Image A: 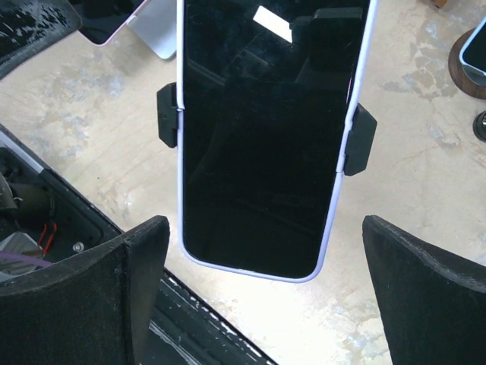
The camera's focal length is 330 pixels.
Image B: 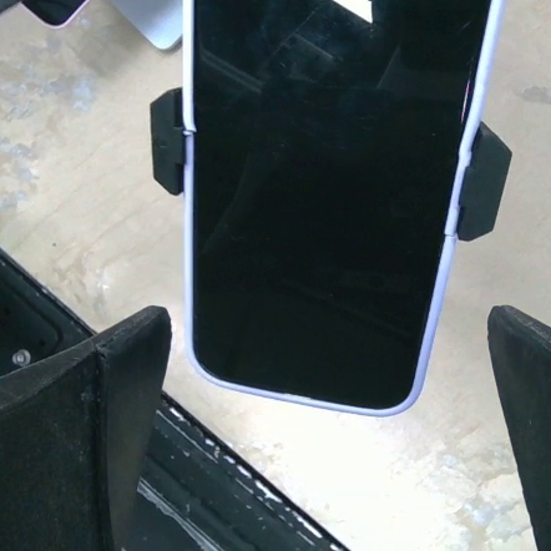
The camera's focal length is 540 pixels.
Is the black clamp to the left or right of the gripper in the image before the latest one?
right
